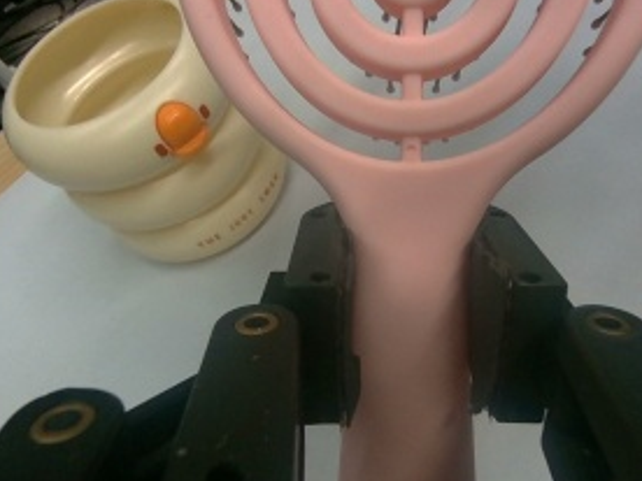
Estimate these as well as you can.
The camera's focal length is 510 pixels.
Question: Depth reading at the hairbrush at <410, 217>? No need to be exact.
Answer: approximately 7 centimeters

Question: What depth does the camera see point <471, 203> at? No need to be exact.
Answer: approximately 7 centimeters

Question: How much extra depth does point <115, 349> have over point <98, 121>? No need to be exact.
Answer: approximately 7 centimeters

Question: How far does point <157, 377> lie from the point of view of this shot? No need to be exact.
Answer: approximately 25 centimeters

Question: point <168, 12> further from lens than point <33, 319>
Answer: no

